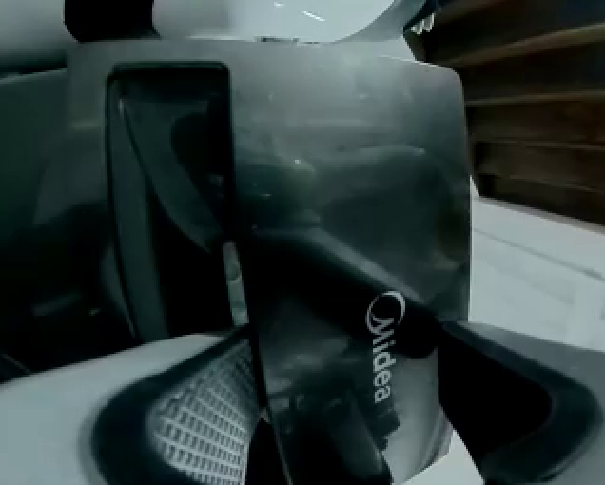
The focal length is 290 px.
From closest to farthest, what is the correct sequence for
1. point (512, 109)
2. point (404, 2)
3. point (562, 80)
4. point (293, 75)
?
point (293, 75) → point (404, 2) → point (562, 80) → point (512, 109)

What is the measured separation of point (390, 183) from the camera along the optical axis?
0.310ft

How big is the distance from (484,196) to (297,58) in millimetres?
2285

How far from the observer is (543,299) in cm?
163.5

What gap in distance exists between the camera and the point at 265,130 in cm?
8.3

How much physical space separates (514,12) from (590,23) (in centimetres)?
37.5

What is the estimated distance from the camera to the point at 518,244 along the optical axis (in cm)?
153.5

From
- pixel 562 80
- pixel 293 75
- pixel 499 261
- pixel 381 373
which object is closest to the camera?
pixel 293 75

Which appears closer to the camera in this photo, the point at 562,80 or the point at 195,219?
the point at 195,219

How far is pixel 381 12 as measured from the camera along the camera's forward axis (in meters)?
0.31

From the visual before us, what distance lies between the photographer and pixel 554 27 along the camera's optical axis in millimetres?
644

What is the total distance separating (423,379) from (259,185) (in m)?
0.10

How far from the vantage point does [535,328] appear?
172.7cm

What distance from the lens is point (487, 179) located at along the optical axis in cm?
183.8

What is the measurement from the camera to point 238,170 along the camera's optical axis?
0.08 metres

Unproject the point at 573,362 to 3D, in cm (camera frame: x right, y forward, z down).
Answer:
(6.8, 5.4, 3.5)

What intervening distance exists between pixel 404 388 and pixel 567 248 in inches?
70.03

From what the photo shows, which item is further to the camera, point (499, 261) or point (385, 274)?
point (499, 261)

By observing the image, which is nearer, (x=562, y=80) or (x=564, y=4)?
(x=564, y=4)

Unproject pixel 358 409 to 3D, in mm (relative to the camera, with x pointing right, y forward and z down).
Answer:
(21, 110, 68)

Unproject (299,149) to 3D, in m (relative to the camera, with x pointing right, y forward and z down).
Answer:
(-0.001, 0.087, -0.029)

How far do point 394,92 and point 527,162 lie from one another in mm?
1856

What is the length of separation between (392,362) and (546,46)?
146.0 centimetres
